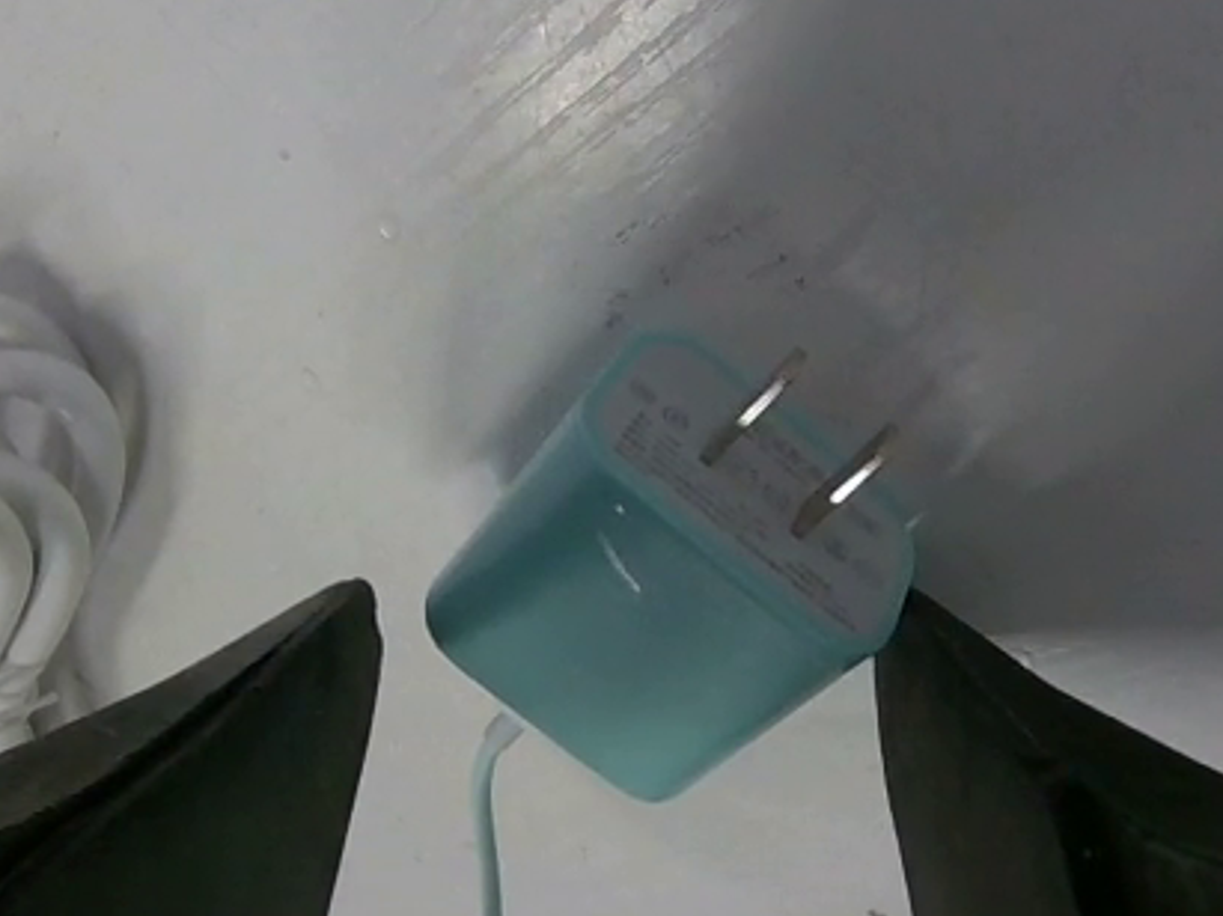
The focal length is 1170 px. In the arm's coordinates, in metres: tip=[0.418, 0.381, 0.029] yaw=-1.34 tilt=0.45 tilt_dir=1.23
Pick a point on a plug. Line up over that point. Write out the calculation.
Plug: at (688, 566)
Spot straight below the gripper: (621, 618)
Gap right in the picture ≈ 0.015 m
Gap up in the picture ≈ 0.024 m
Picture right, in the arm's axes = (cos(yaw), sin(yaw)) = (cos(-1.34), sin(-1.34)) = (0.229, -0.973)
Picture up, in the arm's axes = (-sin(yaw), cos(yaw)) = (0.973, 0.229)
Move = gap right · picture right + gap up · picture up = 0.015 · (0.229, -0.973) + 0.024 · (0.973, 0.229) = (0.027, -0.009) m
Goal = tip + move = (0.418, 0.381) + (0.027, -0.009) = (0.445, 0.372) m
Distance to move = √(0.027² + (-0.009)²) = 0.028 m
Lined up before the move (within 0.02 m)? 0.028 ≥ 0.02, so no
